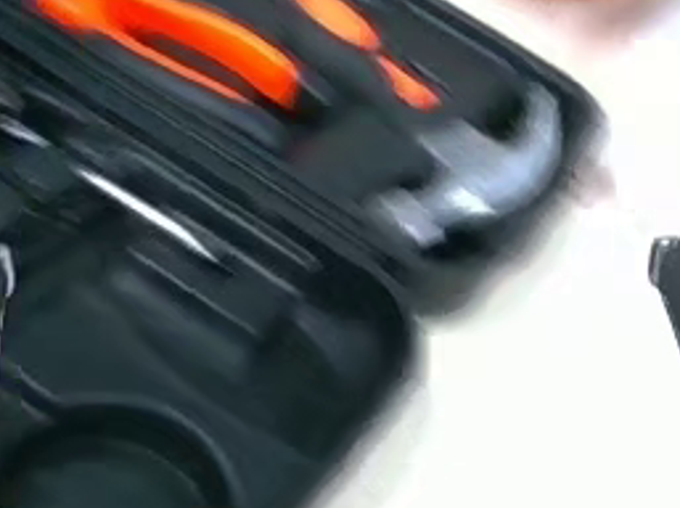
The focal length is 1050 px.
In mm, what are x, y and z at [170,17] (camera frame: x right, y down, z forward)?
(-55, -76, 331)

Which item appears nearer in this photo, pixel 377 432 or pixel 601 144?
pixel 377 432

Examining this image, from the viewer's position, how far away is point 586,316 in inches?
12.57

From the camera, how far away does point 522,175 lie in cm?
32.9

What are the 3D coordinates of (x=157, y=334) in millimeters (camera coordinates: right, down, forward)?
(-45, 20, 253)

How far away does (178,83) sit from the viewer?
0.315 meters

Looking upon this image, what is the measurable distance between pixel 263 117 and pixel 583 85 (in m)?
0.158

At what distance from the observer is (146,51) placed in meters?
0.322

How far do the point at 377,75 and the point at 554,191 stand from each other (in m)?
0.068

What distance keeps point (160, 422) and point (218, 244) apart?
0.061 meters

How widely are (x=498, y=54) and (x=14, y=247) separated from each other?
201mm

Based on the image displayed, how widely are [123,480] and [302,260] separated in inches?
3.20

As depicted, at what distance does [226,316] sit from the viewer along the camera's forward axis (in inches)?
10.37

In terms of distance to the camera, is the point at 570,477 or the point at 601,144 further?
the point at 601,144

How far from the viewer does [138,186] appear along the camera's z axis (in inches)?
11.16

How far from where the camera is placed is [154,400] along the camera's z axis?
9.22 inches

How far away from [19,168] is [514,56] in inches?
7.48

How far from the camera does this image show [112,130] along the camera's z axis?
0.293m

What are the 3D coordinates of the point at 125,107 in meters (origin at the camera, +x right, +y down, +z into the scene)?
(-0.062, -0.042, 0.296)

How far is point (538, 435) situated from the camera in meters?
0.280
